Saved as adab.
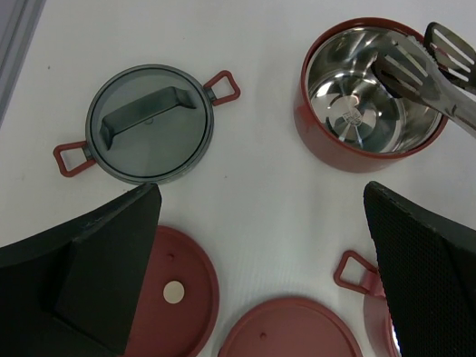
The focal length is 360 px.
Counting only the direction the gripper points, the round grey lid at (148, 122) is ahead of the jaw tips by 194 mm.
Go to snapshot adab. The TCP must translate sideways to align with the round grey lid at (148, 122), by 125 mm left.
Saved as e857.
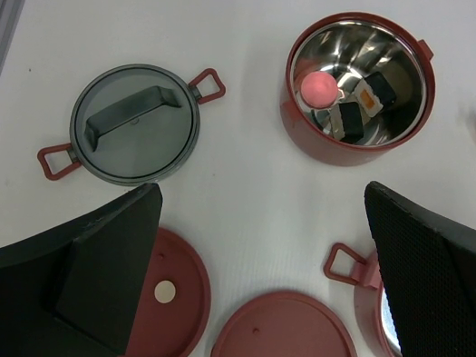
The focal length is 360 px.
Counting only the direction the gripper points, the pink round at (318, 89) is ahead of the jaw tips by 241 mm.
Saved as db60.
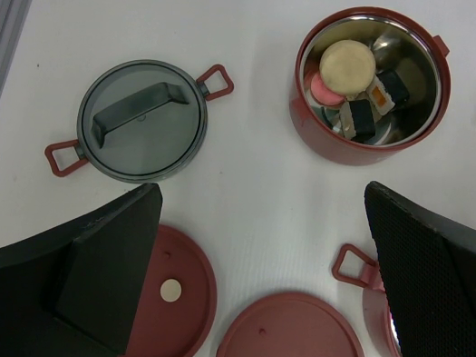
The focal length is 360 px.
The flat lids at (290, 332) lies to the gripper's right.
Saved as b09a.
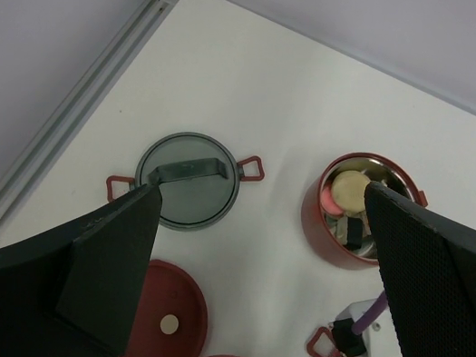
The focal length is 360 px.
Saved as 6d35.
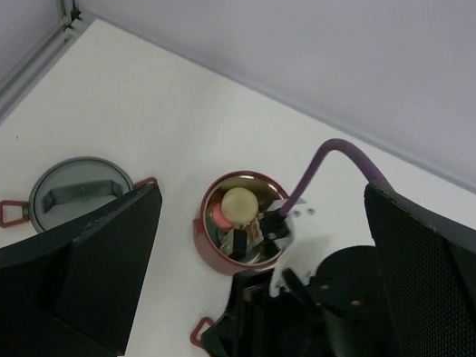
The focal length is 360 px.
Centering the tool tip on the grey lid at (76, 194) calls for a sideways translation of 256 mm left.
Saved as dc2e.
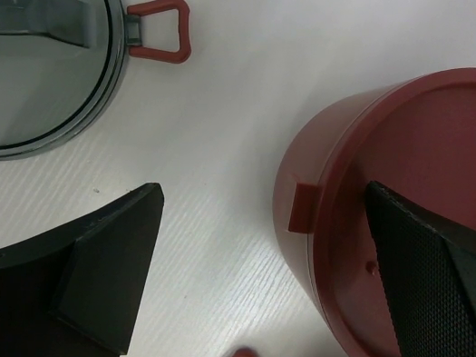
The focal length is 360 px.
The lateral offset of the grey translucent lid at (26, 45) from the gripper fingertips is 128 mm left.
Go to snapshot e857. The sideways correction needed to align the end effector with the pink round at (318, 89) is 69 mm right.
